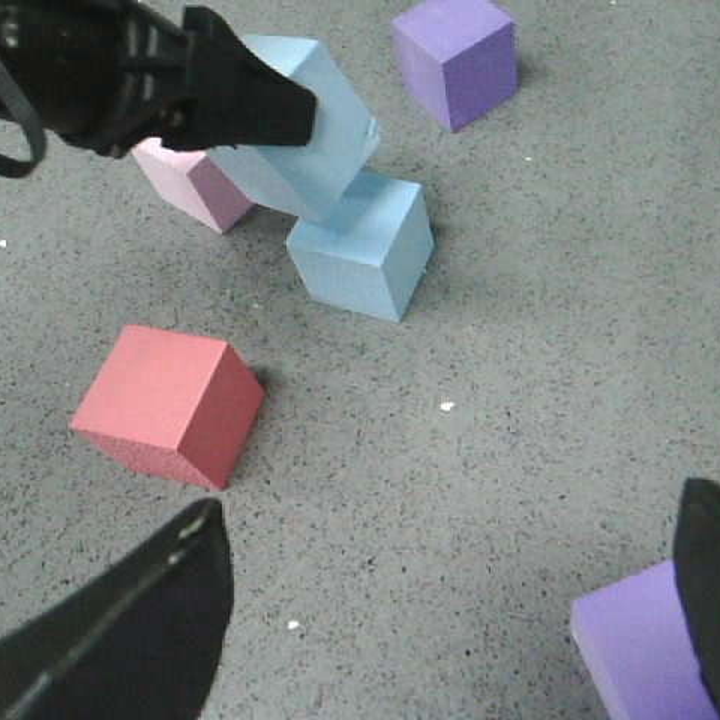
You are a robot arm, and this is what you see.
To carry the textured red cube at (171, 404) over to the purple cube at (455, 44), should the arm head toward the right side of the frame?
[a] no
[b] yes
b
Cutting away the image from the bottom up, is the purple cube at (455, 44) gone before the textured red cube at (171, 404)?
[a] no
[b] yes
a
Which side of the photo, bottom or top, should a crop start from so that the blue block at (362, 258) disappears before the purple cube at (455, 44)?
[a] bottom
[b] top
a
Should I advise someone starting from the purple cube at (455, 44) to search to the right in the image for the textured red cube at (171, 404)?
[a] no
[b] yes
a
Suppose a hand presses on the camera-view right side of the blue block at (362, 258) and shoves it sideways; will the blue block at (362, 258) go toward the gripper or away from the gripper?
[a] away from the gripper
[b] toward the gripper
a
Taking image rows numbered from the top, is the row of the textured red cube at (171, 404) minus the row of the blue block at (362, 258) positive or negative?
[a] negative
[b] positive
b
